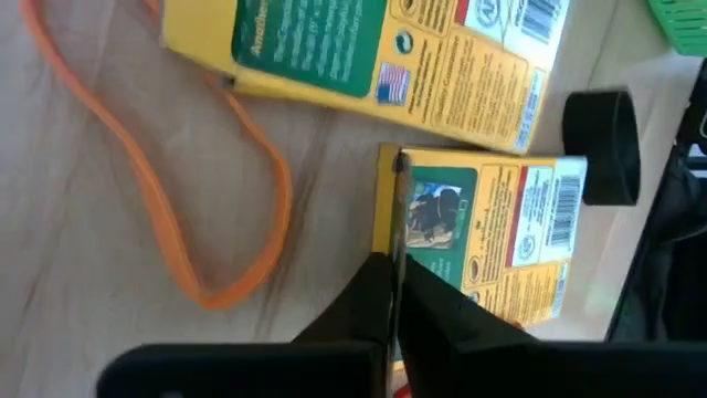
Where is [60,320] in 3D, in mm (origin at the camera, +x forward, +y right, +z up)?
(74, -62, -25)

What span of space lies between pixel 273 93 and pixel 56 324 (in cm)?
6.7

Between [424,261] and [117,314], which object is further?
[424,261]

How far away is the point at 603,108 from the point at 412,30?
0.092m

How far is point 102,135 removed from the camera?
7.1 centimetres

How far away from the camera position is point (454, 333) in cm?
6.1

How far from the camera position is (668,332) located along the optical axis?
0.250 metres

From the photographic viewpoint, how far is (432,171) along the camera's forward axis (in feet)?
0.326

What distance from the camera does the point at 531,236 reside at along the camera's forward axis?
127 mm

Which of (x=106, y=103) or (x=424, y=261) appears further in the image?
(x=424, y=261)

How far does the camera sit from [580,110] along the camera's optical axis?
14.0cm

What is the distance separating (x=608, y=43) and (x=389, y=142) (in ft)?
0.395

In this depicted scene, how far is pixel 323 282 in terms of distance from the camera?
0.105 meters

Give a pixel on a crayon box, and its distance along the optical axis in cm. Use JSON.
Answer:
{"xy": [485, 226], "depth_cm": 11.3}

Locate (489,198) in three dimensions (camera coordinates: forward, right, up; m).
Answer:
(0.112, 0.042, 0.001)

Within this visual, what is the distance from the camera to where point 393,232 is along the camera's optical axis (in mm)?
102

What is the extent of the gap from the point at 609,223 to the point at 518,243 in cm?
10.4

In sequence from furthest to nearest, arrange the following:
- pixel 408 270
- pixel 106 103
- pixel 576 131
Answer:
pixel 576 131, pixel 408 270, pixel 106 103
